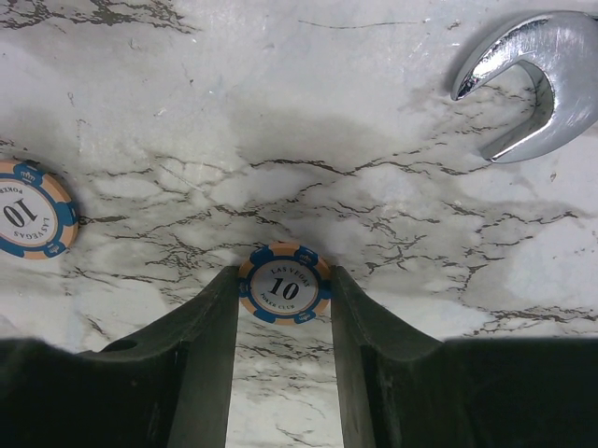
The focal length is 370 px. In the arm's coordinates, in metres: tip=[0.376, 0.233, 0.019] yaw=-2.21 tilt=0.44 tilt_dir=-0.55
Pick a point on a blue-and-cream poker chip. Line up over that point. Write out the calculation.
Blue-and-cream poker chip: pixel (285, 277)
Spot straight below the gripper: (286, 274)
Gap right in the image ≈ 0.000 m
Gap up in the image ≈ 0.000 m
Image right, in the arm's axes = (cos(yaw), sin(yaw)) = (cos(-2.21), sin(-2.21)) = (-0.597, -0.803)
Image up, in the arm's axes = (-sin(yaw), cos(yaw)) = (0.803, -0.597)
Move = gap right × image right + gap up × image up = 0.000 × (-0.597, -0.803) + 0.000 × (0.803, -0.597) = (0.000, 0.000) m
Goal = tip + move = (0.376, 0.233) + (0.000, 0.000) = (0.376, 0.233) m
Distance to move = √(0.000² + 0.000²) = 0.000 m
Lined up already (within 0.02 m)? 0.000 < 0.02, so yes
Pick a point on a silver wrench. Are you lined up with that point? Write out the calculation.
Silver wrench: pixel (553, 46)
Spot straight below the gripper: (286, 274)
Gap right in the image ≈ 0.082 m
Gap up in the image ≈ 0.083 m
Image right, in the arm's axes = (cos(yaw), sin(yaw)) = (cos(-2.21), sin(-2.21)) = (-0.597, -0.803)
Image up, in the arm's axes = (-sin(yaw), cos(yaw)) = (0.803, -0.597)
Move = gap right × image right + gap up × image up = 0.082 × (-0.597, -0.803) + 0.083 × (0.803, -0.597) = (0.018, -0.115) m
Goal = tip + move = (0.376, 0.233) + (0.018, -0.115) = (0.394, 0.118) m
Distance to move = √(0.018² + (-0.115)²) = 0.116 m
Lined up (within 0.02 m)? 0.116 ≥ 0.02, so no
